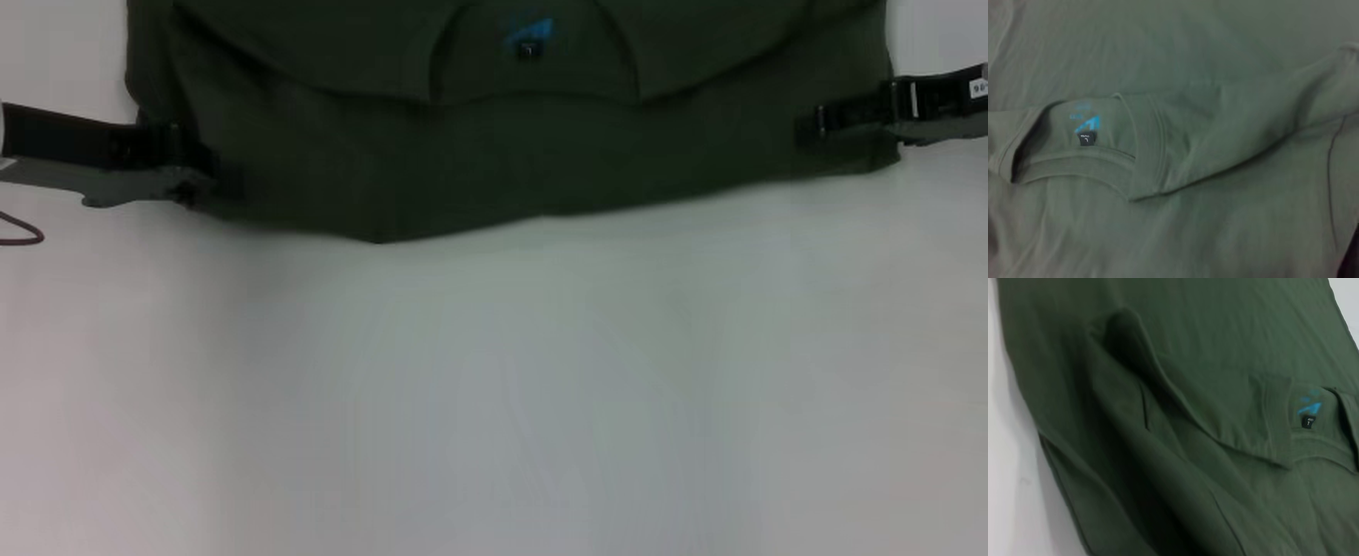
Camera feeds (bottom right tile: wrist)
(1) Relative to the camera, is the surface at (1224,328) farther off than the surface at (1109,408)? (yes/no)
Solution: Yes.
(2) which is deeper the surface at (1140,497) or the label at (1308,410)
Solution: label at (1308,410)
(3) What's the distance from my viewpoint to the surface at (1343,503) (millimeters)? Number only.
Solution: 359
(4) the camera and the surface at (1010,517) less than 350 mm apart? (yes/no)
Solution: Yes.
